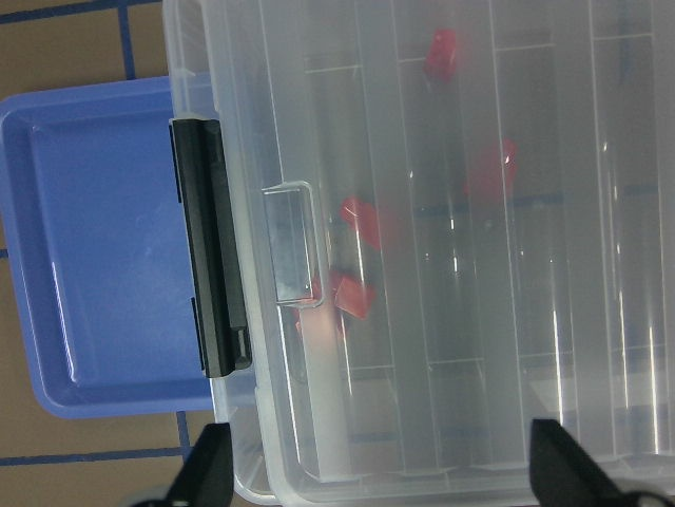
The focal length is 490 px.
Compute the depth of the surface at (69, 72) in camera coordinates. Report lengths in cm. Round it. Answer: 49 cm
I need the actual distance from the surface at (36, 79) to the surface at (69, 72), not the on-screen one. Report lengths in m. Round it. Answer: 0.04 m
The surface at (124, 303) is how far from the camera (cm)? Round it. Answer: 52 cm
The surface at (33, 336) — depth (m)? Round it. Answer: 0.50 m
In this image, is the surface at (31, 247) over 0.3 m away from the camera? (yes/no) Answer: yes
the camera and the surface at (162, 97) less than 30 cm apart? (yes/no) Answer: no
